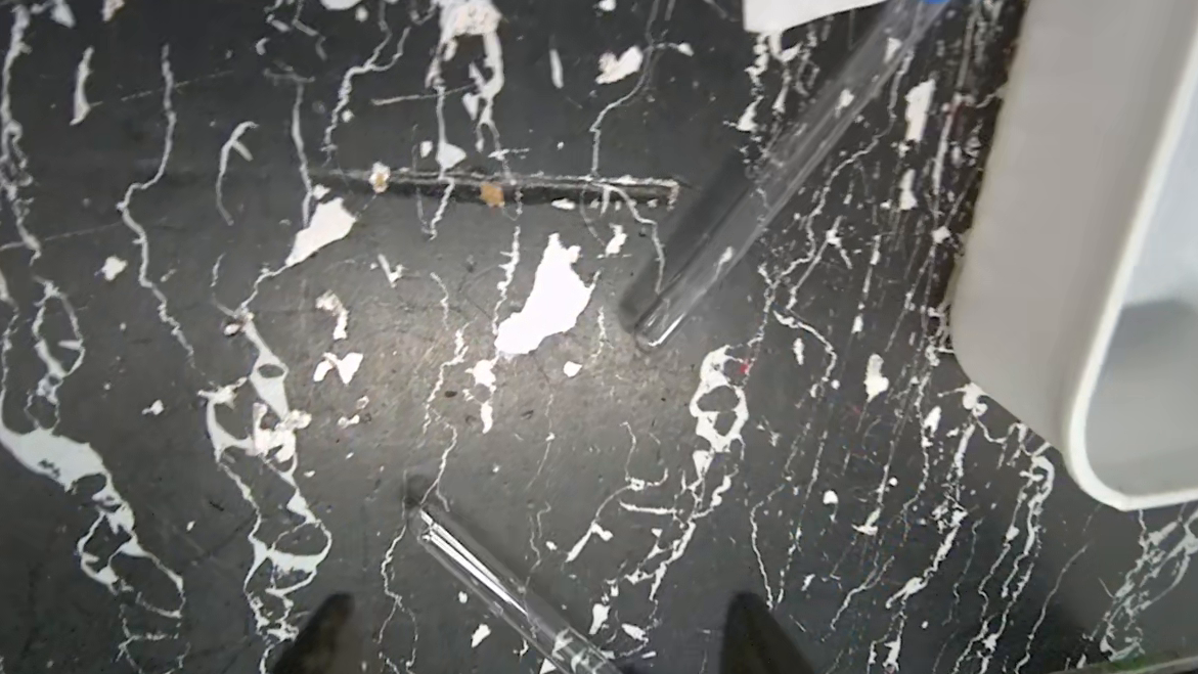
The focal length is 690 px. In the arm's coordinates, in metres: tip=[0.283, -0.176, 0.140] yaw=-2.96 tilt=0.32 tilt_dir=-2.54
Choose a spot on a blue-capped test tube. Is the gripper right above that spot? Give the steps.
Blue-capped test tube: at (456, 549)
Going straight down, the gripper lands at: (426, 276)
Gap right in the image: about 0.005 m
Gap up in the image: about -0.101 m
Image right, in the arm's axes = (cos(yaw), sin(yaw)) = (cos(-2.96), sin(-2.96)) = (-0.984, -0.181)
Image up, in the arm's axes = (-sin(yaw), cos(yaw)) = (0.181, -0.984)
Move = gap right * image right + gap up * image up = 0.005 * (-0.984, -0.181) + (-0.101) * (0.181, -0.984) = (-0.023, 0.098) m
Goal = tip + move = (0.283, -0.176) + (-0.023, 0.098) = (0.260, -0.078) m
Length of the move = sqrt((-0.023)^2 + 0.098^2) = 0.101 m
Lined up (within 0.02 m)? 0.101 >= 0.02, so no
